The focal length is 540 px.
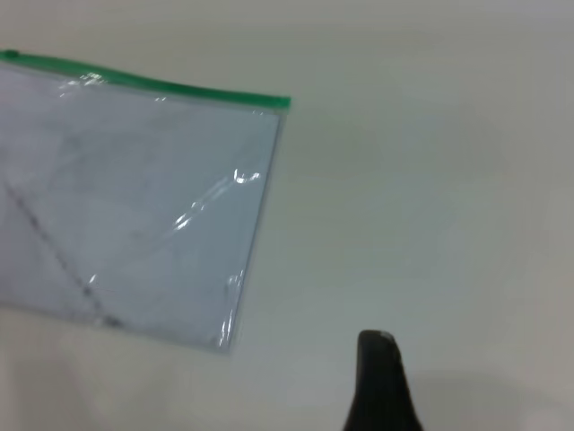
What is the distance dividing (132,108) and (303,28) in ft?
0.606

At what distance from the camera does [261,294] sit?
0.465 meters

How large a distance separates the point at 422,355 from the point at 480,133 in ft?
0.662

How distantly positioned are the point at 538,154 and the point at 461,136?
6.6 centimetres

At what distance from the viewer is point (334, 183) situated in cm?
48.7

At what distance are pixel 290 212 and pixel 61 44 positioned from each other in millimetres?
300

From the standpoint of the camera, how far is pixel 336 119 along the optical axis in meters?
0.506

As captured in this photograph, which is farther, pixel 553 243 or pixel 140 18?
pixel 140 18

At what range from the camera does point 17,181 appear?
0.521 meters

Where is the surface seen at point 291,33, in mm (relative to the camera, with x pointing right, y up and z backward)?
(9, 183, -539)

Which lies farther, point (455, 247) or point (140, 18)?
point (140, 18)

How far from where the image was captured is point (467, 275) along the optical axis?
451mm

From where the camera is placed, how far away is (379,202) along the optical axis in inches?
18.81

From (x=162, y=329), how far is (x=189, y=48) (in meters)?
0.276

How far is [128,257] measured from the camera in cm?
48.7

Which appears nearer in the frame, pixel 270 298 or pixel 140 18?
pixel 270 298

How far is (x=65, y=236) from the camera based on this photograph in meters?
0.499

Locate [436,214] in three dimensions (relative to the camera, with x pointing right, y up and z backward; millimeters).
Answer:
(132, 5, -469)

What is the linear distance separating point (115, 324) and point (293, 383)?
0.527 ft

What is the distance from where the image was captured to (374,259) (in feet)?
1.519

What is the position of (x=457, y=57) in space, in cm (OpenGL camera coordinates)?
(16.4, 15.2, -51.2)
